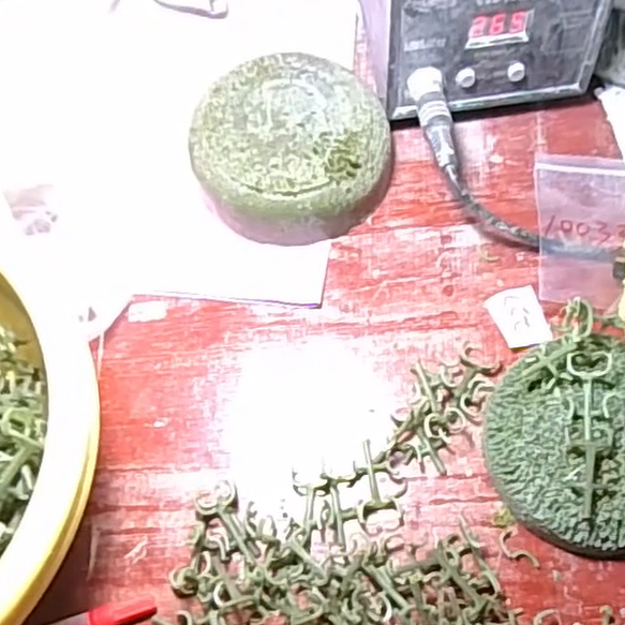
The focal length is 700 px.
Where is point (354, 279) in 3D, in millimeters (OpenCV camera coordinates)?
(24, -15, 383)

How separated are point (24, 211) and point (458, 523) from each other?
27.5cm

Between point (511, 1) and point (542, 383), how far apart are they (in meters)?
0.19

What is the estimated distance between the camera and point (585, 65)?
398 millimetres

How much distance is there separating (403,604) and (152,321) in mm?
195

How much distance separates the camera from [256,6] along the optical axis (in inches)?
18.57

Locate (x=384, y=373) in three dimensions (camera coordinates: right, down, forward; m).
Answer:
(0.037, 0.033, 0.356)

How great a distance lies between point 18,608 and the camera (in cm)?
24.5

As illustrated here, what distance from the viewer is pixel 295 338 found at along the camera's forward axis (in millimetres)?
370

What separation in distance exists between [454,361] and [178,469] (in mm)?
148

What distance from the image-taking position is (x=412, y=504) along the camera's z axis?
0.32m

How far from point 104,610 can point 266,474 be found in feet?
0.31

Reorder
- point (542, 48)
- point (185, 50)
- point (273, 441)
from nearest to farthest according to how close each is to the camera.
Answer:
point (273, 441), point (542, 48), point (185, 50)

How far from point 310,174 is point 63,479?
0.19 m

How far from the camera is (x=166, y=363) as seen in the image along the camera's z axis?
1.210 feet

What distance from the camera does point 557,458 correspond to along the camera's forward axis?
0.31 meters

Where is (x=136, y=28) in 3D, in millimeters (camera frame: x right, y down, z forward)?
(-101, -162, 460)

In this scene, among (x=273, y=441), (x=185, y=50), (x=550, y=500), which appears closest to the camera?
(x=550, y=500)

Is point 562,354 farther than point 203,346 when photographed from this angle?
No

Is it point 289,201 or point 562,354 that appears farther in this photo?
point 289,201

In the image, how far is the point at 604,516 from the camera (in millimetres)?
294

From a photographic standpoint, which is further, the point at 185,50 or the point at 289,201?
the point at 185,50

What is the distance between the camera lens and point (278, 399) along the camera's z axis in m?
0.36
